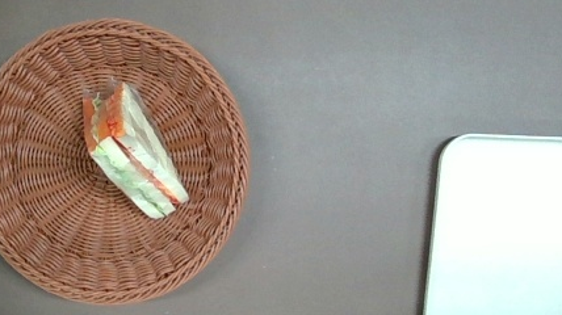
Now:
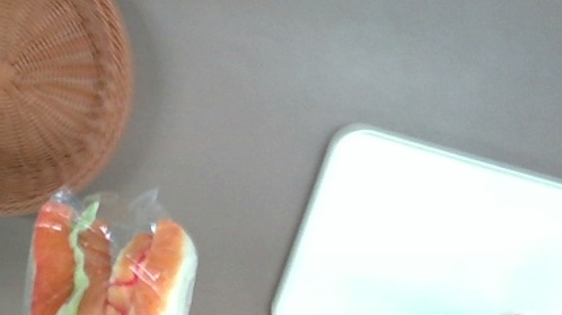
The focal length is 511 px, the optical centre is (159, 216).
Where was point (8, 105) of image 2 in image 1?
[120, 192]
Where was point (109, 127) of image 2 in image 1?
[231, 187]
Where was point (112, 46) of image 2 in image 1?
[220, 111]
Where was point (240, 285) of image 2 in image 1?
out of view
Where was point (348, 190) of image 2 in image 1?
[464, 196]
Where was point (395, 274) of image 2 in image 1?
[532, 267]
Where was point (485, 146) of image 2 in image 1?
out of view
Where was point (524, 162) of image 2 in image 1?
out of view
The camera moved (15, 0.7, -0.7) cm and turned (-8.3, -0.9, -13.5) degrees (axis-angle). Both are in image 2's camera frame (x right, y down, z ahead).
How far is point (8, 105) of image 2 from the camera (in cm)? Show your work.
In image 1: (120, 192)
Lens distortion: small
Without the rotation = (120, 192) rotated by (8.3, 0.9, 13.5) degrees = (143, 110)
Parallax in x = 143 - 8 = 135 px
Pixels from centre = 143 - 159 = -16 px
Depth = (focal length * move right - pixels from centre * move ahead) / parallax = (511 * 15 - (-16) * (-0.7)) / 135 = (7665 - 11.2) / 135 = 7653.8 / 135 = 56.7 cm
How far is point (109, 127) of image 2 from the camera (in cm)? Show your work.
In image 1: (231, 187)
Lens distortion: small
Without the rotation = (231, 187) rotated by (8.3, 0.9, 13.5) degrees = (254, 131)
Parallax in x = 254 - 109 = 145 px
Pixels from centre = 254 - 159 = 95 px
Depth = (focal length * move right - pixels from centre * move ahead) / parallax = (511 * 15 - 95 * (-0.7)) / 145 = (7665 - (-66.5)) / 145 = 7731.5 / 145 = 53.3 cm
